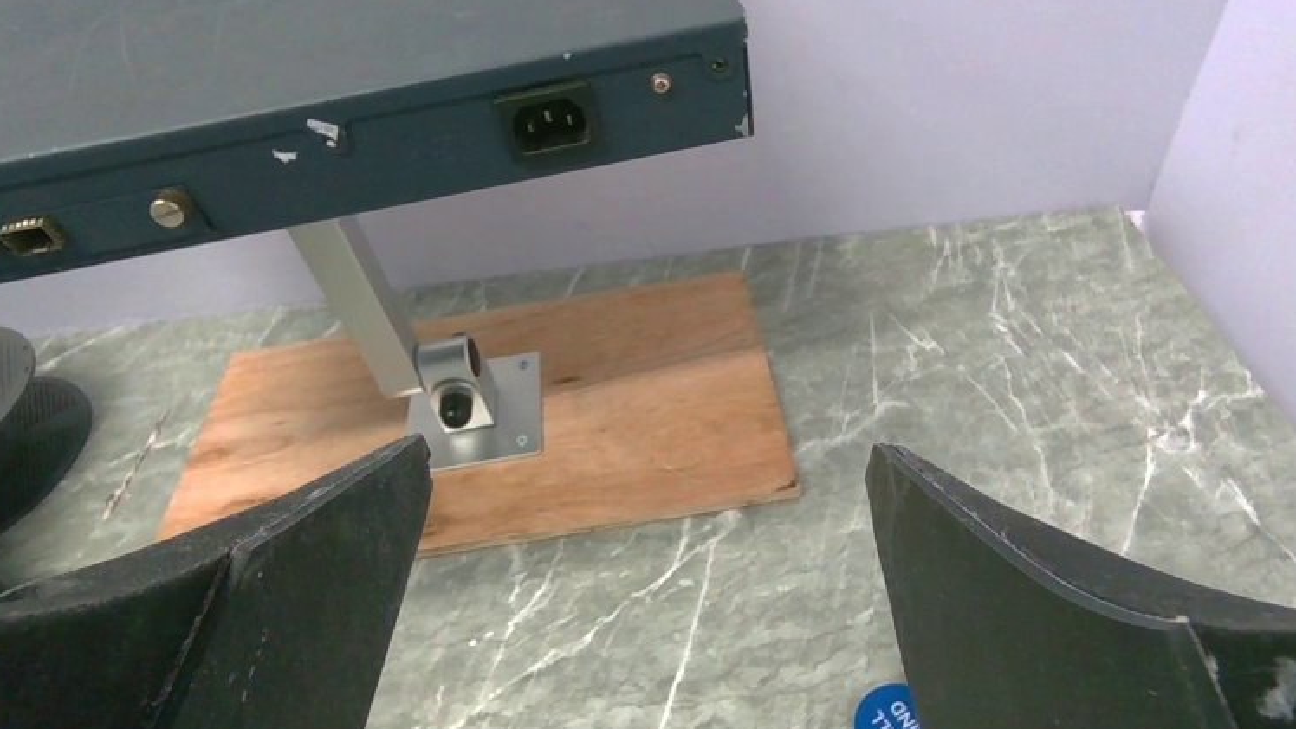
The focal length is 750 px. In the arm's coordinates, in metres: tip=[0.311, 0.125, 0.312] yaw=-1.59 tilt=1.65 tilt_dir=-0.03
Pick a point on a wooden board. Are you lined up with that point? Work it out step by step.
Wooden board: pixel (667, 449)
Where the gripper would land if lowered vertically: below the picture
Offset right in the picture ≈ -0.042 m
Offset up in the picture ≈ 0.229 m
Picture right, in the arm's axes = (cos(yaw), sin(yaw)) = (cos(-1.59), sin(-1.59)) = (-0.019, -1.000)
Picture up, in the arm's axes = (-sin(yaw), cos(yaw)) = (1.000, -0.019)
Move = offset right * picture right + offset up * picture up = -0.042 * (-0.019, -1.000) + 0.229 * (1.000, -0.019) = (0.230, 0.038) m
New position = tip + move = (0.311, 0.125) + (0.230, 0.038) = (0.541, 0.163) m
Distance to move = sqrt(0.230^2 + 0.038^2) = 0.233 m
Lined up (within 0.02 m)? 0.233 >= 0.02, so no
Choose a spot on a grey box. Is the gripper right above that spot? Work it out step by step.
Grey box: pixel (142, 73)
Where the gripper would land if lowered vertically: below the picture
Offset right in the picture ≈ -0.192 m
Offset up in the picture ≈ 0.179 m
Picture right, in the arm's axes = (cos(yaw), sin(yaw)) = (cos(-1.59), sin(-1.59)) = (-0.019, -1.000)
Picture up, in the arm's axes = (-sin(yaw), cos(yaw)) = (1.000, -0.019)
Move = offset right * picture right + offset up * picture up = -0.192 * (-0.019, -1.000) + 0.179 * (1.000, -0.019) = (0.183, 0.189) m
New position = tip + move = (0.311, 0.125) + (0.183, 0.189) = (0.494, 0.314) m
Distance to move = sqrt(0.183^2 + 0.189^2) = 0.263 m
Lined up (within 0.02 m)? 0.263 >= 0.02, so no
